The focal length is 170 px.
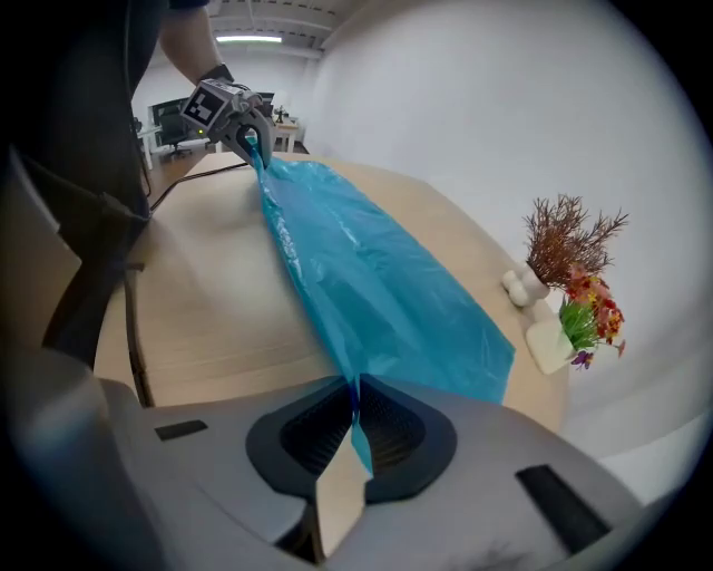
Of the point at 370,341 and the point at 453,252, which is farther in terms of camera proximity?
the point at 453,252

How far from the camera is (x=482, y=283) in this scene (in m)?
0.310

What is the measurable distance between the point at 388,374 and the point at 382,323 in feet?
0.162

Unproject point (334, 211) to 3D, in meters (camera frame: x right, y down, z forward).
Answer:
(-0.043, -0.137, 0.287)

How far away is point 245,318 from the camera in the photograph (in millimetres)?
139

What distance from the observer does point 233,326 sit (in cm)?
13.0

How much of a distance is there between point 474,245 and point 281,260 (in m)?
0.502

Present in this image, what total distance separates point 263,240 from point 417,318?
221 millimetres

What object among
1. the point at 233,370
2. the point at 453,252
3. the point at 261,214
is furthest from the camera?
the point at 453,252

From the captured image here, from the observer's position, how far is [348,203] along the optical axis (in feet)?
1.044

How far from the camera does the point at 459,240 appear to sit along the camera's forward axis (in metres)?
0.413

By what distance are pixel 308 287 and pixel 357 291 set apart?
5.3 centimetres

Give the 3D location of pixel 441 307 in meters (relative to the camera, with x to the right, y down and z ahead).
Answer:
(0.111, 0.027, 0.211)

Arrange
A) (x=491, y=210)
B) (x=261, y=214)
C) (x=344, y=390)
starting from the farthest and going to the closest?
1. (x=491, y=210)
2. (x=261, y=214)
3. (x=344, y=390)

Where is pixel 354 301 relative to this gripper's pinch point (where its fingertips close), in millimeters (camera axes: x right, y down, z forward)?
(3, -38, 68)

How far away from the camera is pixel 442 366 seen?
158 mm

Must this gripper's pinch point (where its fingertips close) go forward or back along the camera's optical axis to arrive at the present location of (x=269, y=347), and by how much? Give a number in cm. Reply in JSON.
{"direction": "forward", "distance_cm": 2.4}

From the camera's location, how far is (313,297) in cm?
16.3

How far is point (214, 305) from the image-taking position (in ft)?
0.443

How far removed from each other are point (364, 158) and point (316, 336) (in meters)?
1.658

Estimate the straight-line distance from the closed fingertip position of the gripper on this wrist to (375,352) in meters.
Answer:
0.050

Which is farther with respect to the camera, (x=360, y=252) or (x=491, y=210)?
(x=491, y=210)

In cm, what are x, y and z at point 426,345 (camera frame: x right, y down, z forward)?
(7.2, 6.2, 16.8)

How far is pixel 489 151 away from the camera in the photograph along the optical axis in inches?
19.83

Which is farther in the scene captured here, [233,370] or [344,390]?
[233,370]

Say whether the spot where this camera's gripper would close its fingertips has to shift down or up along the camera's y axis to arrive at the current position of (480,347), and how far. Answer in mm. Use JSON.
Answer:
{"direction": "down", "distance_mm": 27}

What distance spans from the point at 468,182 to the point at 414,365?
877 millimetres
